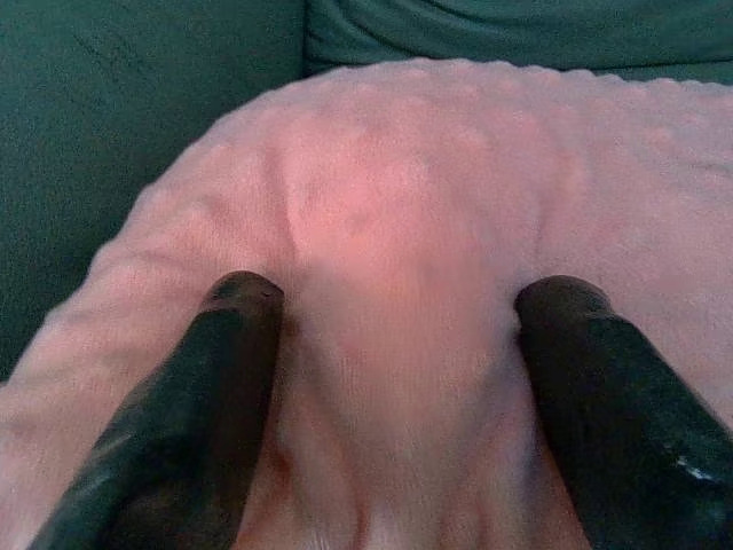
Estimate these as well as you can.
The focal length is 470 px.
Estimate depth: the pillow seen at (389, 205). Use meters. Roughly 0.100 m from the viewpoint.
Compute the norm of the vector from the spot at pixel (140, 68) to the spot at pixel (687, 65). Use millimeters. The distance is about 370 mm.
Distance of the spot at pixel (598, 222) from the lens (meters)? I'd estimate 0.108 m.
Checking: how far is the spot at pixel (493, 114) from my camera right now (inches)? About 4.9 in.
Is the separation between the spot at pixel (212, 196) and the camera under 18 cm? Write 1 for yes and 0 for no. 1
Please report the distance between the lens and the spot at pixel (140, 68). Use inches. The camera is 7.5 in from the spot at pixel (140, 68).
